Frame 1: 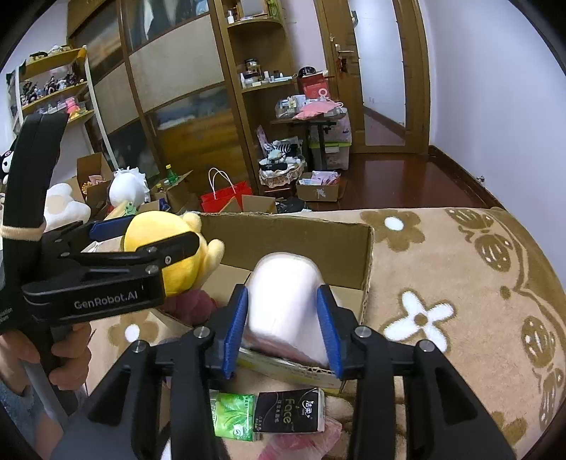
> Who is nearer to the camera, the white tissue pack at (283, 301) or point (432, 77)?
The white tissue pack at (283, 301)
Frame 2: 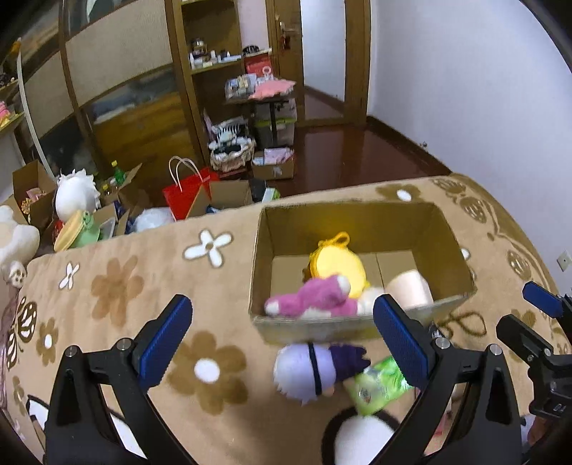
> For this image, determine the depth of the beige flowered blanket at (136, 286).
325mm
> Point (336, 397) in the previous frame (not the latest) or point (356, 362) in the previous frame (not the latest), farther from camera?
Point (336, 397) in the previous frame (not the latest)
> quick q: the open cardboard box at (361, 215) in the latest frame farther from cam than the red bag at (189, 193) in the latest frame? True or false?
False
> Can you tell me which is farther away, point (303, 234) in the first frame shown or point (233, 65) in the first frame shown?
Point (233, 65) in the first frame shown
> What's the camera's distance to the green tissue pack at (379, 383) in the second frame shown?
188mm
